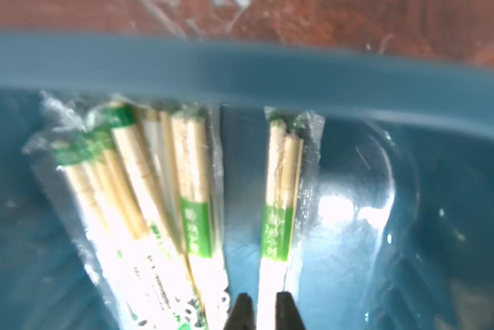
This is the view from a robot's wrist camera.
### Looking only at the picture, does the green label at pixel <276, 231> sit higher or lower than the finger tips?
higher

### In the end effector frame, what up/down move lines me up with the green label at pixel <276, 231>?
1.9 centimetres up

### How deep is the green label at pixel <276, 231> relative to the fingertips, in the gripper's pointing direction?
1.8 centimetres

